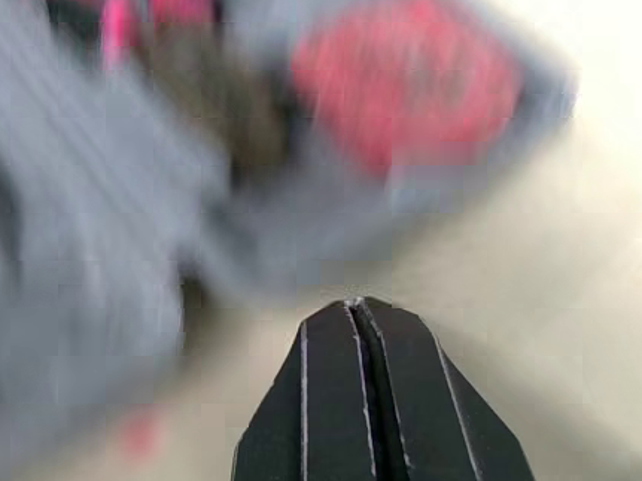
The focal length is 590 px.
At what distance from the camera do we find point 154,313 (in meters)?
0.108

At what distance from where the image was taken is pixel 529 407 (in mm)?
119

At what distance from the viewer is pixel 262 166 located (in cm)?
13.9

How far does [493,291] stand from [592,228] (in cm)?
3.5

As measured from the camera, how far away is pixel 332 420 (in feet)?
0.207

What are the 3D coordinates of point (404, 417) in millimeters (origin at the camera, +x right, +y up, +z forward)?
(9, -19, 63)

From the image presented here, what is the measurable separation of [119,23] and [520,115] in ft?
0.356

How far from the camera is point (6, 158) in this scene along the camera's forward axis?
0.136m

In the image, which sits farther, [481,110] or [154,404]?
[481,110]

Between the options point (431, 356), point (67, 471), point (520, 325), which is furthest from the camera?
point (520, 325)

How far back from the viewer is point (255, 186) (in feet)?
0.444

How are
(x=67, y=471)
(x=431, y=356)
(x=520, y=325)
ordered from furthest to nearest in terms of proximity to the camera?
(x=520, y=325) > (x=67, y=471) > (x=431, y=356)

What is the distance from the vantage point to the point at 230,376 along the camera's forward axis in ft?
0.384

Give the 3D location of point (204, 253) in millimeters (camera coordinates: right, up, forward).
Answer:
(-24, -3, 119)

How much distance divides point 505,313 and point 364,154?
50 mm

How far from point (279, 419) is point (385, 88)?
10.5 centimetres

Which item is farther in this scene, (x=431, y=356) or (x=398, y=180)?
(x=398, y=180)

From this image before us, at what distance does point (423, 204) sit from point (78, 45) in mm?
101

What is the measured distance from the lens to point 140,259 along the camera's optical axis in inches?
4.59

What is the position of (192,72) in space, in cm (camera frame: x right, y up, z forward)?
(-3.4, 4.4, 15.5)

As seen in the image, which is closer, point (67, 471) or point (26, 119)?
point (67, 471)

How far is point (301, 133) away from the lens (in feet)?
0.489

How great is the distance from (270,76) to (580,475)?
121mm
